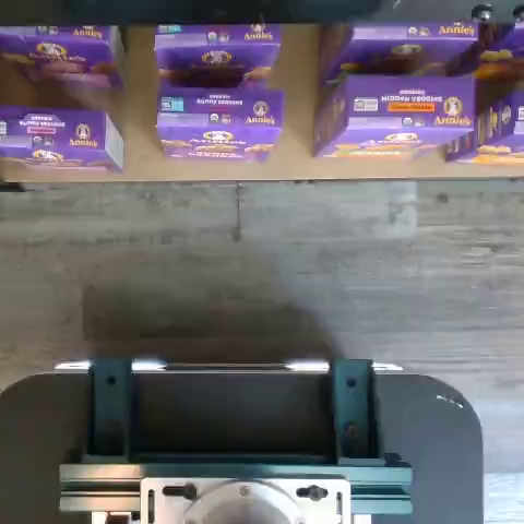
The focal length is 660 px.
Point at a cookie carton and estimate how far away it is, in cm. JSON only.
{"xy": [384, 117], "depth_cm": 72.6}
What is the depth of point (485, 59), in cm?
79.2
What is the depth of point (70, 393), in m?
0.672
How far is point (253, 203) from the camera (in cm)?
100.4
